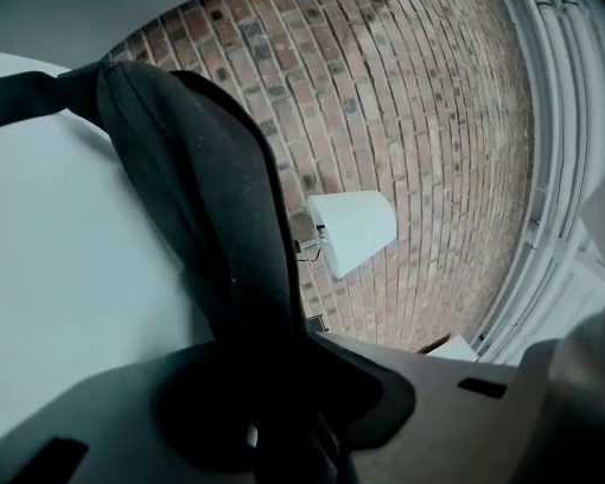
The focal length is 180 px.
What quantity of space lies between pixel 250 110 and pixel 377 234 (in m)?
0.436

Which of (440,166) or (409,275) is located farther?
(409,275)

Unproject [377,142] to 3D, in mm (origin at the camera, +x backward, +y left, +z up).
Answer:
(-489, -230, 296)

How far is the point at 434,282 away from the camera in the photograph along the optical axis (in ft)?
2.791

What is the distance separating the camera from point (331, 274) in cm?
67.5

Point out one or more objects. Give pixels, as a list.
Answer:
- shoulder strap (198,184)

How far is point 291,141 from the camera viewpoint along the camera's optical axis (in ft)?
1.466

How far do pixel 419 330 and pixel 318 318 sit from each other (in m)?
0.972

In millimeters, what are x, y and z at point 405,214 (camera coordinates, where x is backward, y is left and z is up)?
(-619, -376, 102)

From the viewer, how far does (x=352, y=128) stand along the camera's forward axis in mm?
459

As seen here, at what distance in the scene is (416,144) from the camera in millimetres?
511

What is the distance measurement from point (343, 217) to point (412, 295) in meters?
0.763

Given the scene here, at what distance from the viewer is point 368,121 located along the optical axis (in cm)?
45.6

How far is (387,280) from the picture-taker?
753 millimetres

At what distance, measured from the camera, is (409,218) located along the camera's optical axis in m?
0.633

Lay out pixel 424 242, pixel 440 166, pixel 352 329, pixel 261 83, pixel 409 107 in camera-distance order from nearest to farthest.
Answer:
pixel 261 83, pixel 409 107, pixel 440 166, pixel 424 242, pixel 352 329

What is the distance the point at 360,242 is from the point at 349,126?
33.3 cm

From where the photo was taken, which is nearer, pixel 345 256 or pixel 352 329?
pixel 345 256
